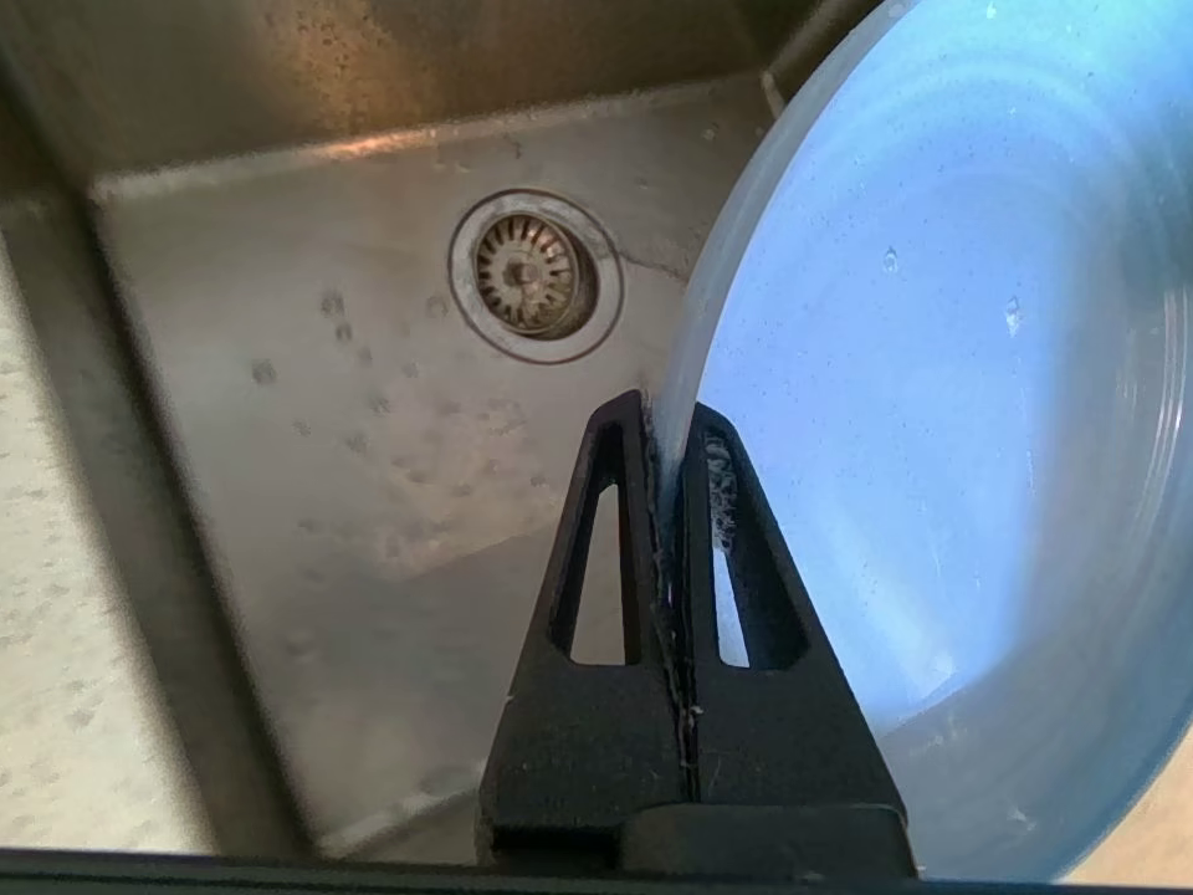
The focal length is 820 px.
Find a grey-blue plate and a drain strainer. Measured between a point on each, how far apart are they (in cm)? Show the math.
Grey-blue plate: at (1019, 430), depth ≈ 19.0 cm
Drain strainer: at (533, 265), depth ≈ 53.6 cm
Offset in the image plane ≈ 17.8 cm
Depth offset = 53.6 - 19.0 = 34.6 cm
Straight-line distance = √(offset in the image plane² + depth offset²) = √(17.8² + 34.6²) = 38.9 cm
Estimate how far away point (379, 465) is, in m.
0.47
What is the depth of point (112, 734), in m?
0.21
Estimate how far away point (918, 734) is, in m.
0.19
